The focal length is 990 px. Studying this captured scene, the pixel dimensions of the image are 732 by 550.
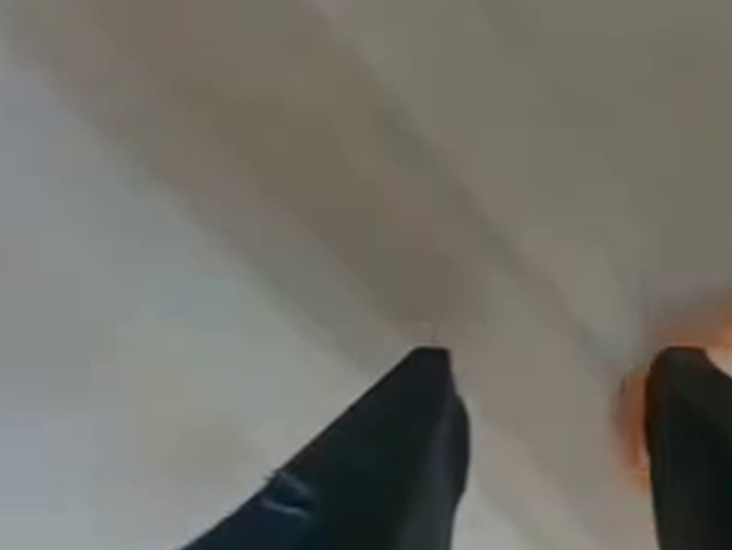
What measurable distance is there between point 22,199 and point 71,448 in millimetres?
34

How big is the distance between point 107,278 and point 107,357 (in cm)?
1.1

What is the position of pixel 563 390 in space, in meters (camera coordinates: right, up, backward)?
(0.024, -0.014, -0.117)

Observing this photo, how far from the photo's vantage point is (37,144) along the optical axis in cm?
11.0

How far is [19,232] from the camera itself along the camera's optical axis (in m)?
0.116

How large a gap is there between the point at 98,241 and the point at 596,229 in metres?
0.056

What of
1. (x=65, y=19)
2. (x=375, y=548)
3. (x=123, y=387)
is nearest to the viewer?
(x=375, y=548)

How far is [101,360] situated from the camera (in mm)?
123

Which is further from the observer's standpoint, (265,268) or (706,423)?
(265,268)

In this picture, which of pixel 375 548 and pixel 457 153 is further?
pixel 457 153

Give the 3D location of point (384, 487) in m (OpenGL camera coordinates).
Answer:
(0.002, -0.015, -0.073)

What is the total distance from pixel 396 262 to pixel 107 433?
0.145 ft

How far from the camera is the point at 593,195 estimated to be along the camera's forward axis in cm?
10.5

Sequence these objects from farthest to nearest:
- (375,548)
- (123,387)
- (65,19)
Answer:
(123,387), (65,19), (375,548)

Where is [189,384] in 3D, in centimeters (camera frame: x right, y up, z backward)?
(-2.1, -1.3, -12.3)

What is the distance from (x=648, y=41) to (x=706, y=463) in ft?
0.136

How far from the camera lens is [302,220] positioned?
0.111 m

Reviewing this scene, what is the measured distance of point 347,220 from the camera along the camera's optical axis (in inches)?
4.34

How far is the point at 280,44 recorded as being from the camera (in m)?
0.101

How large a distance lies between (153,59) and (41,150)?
1.7cm

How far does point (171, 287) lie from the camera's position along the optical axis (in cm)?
11.7

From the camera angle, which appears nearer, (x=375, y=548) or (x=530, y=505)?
(x=375, y=548)

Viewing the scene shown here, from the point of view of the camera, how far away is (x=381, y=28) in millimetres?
99
